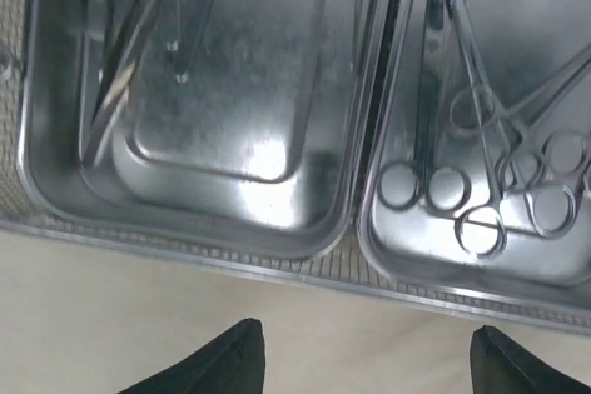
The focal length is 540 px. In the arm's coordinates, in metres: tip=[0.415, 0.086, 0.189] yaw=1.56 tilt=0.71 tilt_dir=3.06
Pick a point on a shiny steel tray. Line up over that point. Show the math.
Shiny steel tray: at (41, 193)
Spot straight below the gripper: (355, 272)
Offset right in the image ≈ -0.146 m
Offset up in the image ≈ 0.038 m
Image right, in the arm's axes = (cos(yaw), sin(yaw)) = (cos(1.56), sin(1.56)) = (0.011, 1.000)
Image up, in the arm's axes = (-sin(yaw), cos(yaw)) = (-1.000, 0.011)
Move = offset right × image right + offset up × image up = -0.146 × (0.011, 1.000) + 0.038 × (-1.000, 0.011) = (-0.040, -0.146) m
Goal = tip + move = (0.415, 0.086) + (-0.040, -0.146) = (0.375, -0.060) m
Distance to move = √((-0.040)² + (-0.146)²) = 0.151 m
Lined up before the move (within 0.02 m)? 0.151 ≥ 0.02, so no
